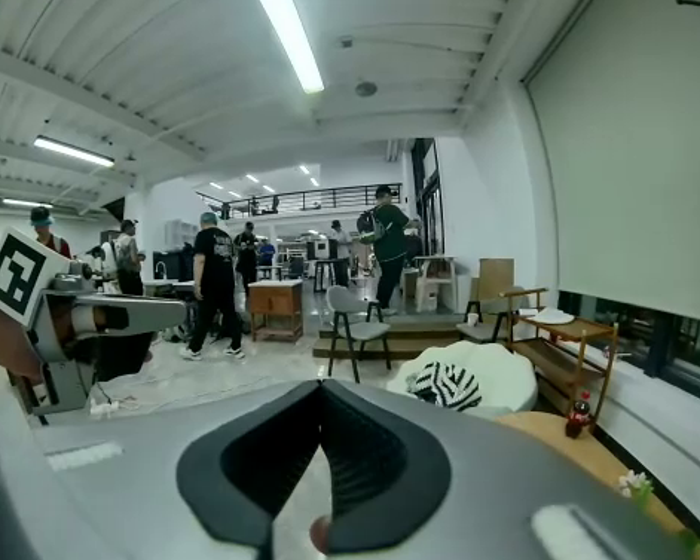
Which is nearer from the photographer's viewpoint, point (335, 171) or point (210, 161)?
point (210, 161)

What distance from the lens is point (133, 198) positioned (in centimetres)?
296.8

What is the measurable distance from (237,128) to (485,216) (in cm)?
325.1

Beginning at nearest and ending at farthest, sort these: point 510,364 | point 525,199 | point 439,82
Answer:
point 510,364, point 525,199, point 439,82

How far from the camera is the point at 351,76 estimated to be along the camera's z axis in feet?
5.704

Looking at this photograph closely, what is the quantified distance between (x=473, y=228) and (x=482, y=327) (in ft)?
4.726

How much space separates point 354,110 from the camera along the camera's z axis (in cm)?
232.7

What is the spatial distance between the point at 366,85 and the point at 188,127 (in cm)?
229.8

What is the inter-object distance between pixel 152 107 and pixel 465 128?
3.730 m

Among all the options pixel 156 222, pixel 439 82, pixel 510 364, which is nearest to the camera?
pixel 510 364

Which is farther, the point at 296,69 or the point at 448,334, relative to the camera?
the point at 448,334

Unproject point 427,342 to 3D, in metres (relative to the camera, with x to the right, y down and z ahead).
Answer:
(0.835, 0.672, 2.381)

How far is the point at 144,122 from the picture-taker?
1.643 m

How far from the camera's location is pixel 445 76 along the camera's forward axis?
5.656 ft

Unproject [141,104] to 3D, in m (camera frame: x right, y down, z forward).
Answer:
(-2.189, -1.883, 1.390)

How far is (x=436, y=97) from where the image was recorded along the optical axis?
6.804 ft

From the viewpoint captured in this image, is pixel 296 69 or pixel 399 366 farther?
pixel 399 366

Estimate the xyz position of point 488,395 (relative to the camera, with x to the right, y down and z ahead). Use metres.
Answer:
(0.762, 0.633, 1.100)

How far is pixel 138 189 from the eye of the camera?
2883mm

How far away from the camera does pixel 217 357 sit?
214.8 cm

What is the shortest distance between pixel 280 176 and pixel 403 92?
3023mm

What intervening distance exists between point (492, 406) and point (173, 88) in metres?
3.543

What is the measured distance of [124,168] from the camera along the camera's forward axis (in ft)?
8.198
